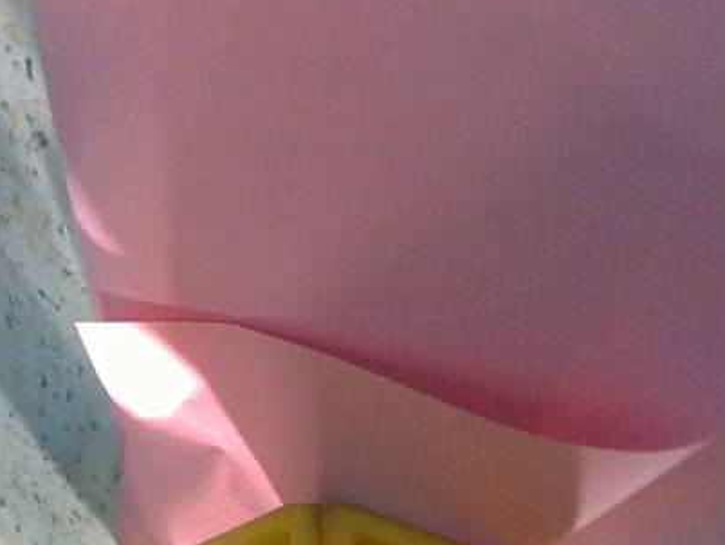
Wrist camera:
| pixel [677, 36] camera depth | 2.2 inches |
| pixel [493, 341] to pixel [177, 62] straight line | 2.1 inches |
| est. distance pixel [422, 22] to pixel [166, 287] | 2.2 inches |
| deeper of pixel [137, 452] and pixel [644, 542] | pixel [137, 452] |
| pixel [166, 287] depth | 4.1 inches |
